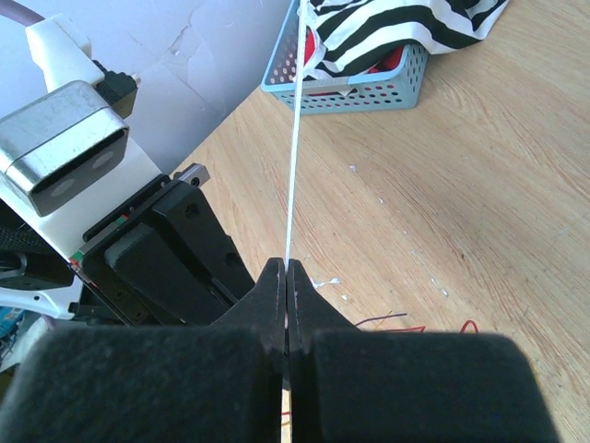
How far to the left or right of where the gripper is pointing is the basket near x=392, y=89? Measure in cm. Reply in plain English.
I need to move sideways to line up with the basket near x=392, y=89, and the move is 12.0 cm to the right.
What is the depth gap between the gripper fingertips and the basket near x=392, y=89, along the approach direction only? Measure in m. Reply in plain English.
Along the gripper's pointing direction, the basket near x=392, y=89 lies ahead of the fingertips by 0.320 m.
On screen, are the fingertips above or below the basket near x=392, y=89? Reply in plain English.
In the 2D image, the fingertips are below the basket near x=392, y=89.
